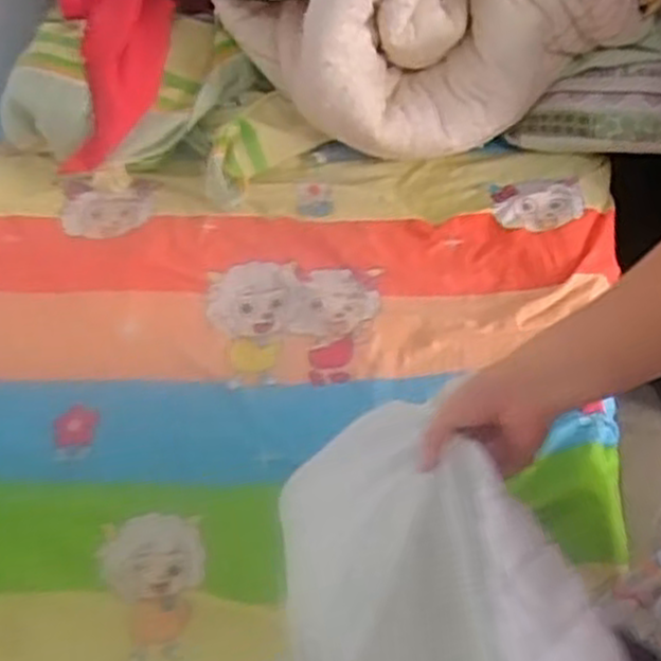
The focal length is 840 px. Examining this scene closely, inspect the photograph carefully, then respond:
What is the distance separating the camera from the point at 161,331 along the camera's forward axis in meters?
1.164

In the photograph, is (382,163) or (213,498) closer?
(213,498)

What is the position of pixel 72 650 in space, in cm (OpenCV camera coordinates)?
(-26.4, 33.0, 94.5)

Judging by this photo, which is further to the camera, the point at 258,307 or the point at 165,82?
the point at 165,82

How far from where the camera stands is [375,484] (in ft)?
2.355

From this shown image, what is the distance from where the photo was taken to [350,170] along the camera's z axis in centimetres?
128.2

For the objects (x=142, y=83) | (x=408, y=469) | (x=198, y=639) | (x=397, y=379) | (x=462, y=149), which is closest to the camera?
(x=408, y=469)

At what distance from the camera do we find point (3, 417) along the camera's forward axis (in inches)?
43.64

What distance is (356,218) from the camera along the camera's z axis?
1.232 m

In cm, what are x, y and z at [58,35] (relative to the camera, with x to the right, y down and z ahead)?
(-41.5, -45.4, 131.0)

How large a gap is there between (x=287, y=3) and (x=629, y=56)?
0.521 meters

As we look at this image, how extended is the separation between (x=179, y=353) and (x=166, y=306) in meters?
0.097

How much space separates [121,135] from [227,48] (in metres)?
0.212

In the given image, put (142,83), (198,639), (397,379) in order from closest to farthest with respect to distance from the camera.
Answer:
(198,639) → (397,379) → (142,83)

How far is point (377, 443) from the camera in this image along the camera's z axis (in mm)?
757

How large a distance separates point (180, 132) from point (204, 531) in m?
0.608

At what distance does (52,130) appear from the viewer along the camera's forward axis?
4.137ft

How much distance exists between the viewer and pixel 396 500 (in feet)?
2.233

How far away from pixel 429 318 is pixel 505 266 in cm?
14.0

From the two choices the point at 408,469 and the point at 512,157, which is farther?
the point at 512,157

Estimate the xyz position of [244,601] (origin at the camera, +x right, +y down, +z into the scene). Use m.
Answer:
(-0.089, 0.286, 0.941)

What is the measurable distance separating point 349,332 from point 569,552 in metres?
0.386

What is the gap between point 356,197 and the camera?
1.250 m
